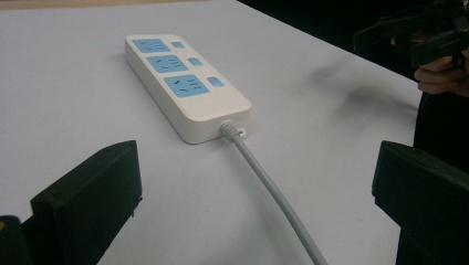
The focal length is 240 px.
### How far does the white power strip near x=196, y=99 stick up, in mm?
29

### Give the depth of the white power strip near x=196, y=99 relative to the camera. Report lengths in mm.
217

